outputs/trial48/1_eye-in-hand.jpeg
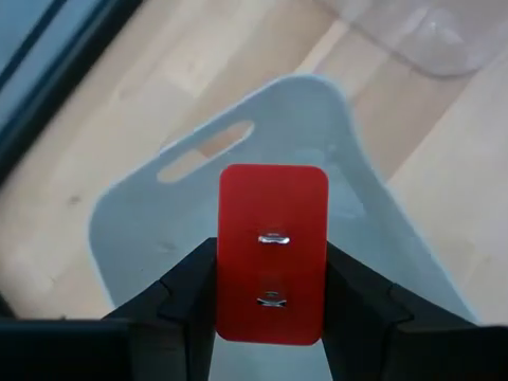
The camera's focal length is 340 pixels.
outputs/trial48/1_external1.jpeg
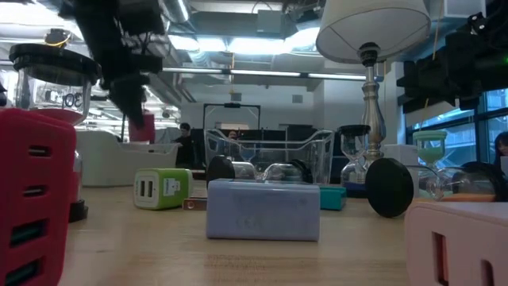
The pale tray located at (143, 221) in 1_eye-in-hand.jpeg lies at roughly 24 cm from the camera.
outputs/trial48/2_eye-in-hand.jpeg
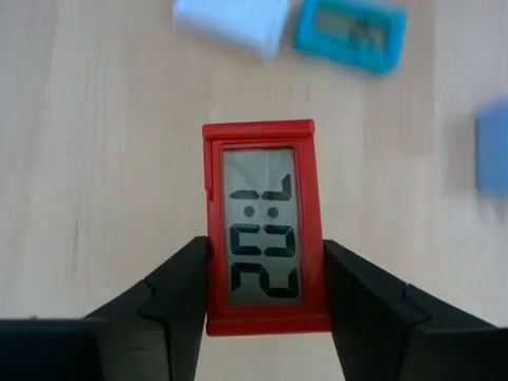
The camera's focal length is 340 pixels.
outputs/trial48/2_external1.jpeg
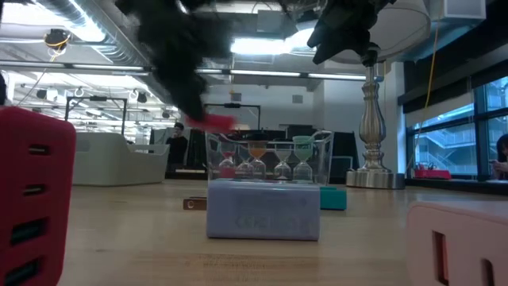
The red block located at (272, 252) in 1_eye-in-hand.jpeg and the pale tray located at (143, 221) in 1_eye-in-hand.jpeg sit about 17 cm from each other.
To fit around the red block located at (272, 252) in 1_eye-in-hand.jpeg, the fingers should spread 3 cm.
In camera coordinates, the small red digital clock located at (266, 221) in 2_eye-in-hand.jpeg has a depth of 10 cm.
